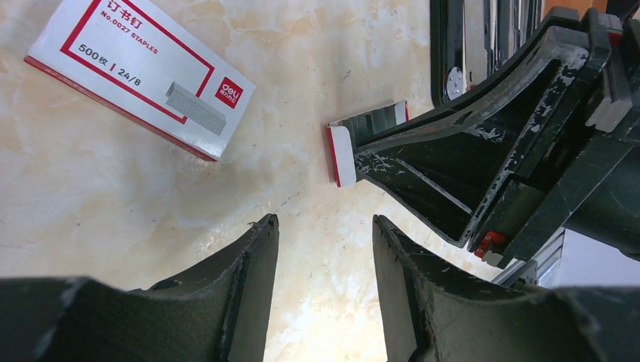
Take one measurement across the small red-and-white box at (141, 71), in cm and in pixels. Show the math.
Real span ≈ 3.9 cm
Endpoints: (119, 112), (171, 19)
Span in pixels = √((171 − 119)² + (112 − 19)²) = 107 px
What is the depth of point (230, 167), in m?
0.156
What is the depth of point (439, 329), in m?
0.060
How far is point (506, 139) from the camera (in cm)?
12.9
